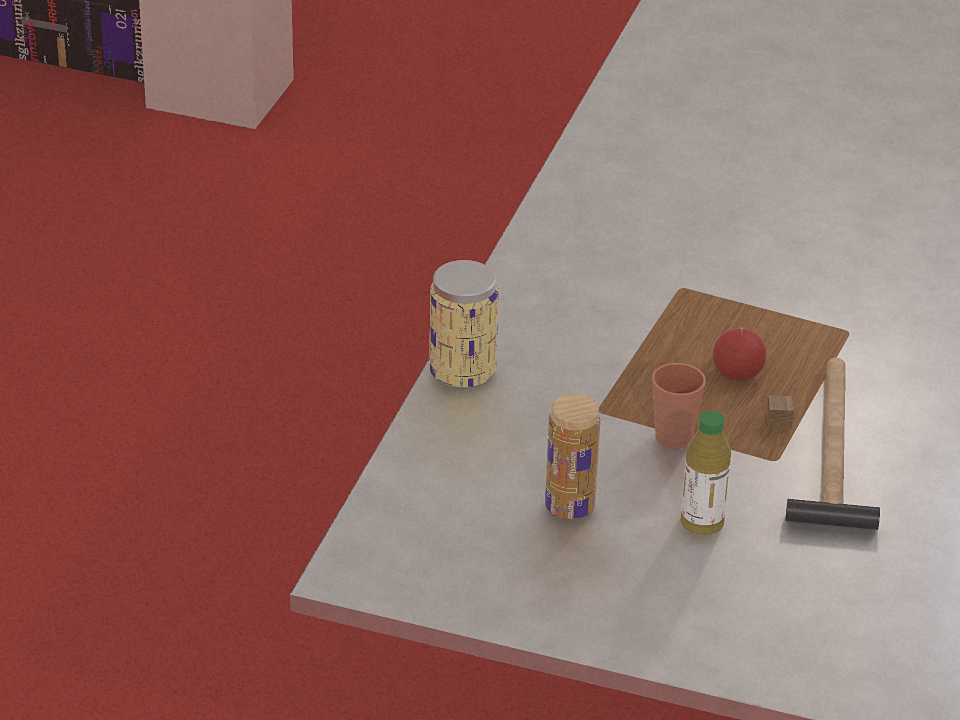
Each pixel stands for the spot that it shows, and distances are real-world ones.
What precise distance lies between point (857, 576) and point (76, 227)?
2.270 metres

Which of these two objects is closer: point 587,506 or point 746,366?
point 587,506

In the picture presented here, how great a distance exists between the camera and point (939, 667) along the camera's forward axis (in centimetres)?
292.3

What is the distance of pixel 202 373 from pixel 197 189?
597mm

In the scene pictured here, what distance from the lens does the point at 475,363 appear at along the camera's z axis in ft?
10.821

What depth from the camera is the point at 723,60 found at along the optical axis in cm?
401.8

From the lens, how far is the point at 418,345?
15.168 feet

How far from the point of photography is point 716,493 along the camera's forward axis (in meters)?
3.065

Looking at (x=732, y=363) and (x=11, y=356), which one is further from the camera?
(x=11, y=356)

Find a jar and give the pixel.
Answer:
(572, 456)

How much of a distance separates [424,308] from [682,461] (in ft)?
5.113

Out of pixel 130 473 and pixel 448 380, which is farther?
pixel 130 473

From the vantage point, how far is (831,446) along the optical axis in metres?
3.203

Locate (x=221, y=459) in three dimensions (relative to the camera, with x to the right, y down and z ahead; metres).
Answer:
(-0.432, 0.166, 4.350)

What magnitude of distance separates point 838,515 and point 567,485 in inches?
12.84

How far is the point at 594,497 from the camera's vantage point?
10.217 ft

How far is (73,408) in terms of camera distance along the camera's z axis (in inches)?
175.35

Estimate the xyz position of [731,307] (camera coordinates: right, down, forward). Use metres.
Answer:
(0.336, -0.070, 3.482)

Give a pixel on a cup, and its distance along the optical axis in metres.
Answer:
(676, 403), 3.181 metres
